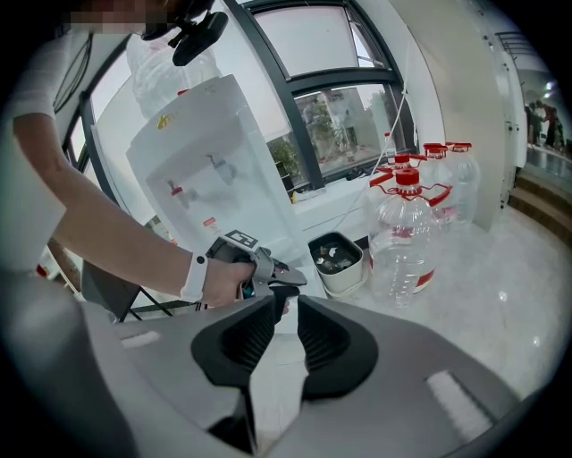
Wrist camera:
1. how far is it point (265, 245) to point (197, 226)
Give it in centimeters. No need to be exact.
The 3D distance between point (265, 245) and point (197, 226) comes to 18 cm.
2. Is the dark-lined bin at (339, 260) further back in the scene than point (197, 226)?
yes
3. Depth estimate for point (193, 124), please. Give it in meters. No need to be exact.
Point (193, 124) sits 0.18 m from the camera.
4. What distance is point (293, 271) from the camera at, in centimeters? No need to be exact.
Point (293, 271) has a depth from the camera of 25 cm.
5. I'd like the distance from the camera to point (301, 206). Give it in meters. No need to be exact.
The depth of point (301, 206) is 0.66 m.
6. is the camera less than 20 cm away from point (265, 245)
no
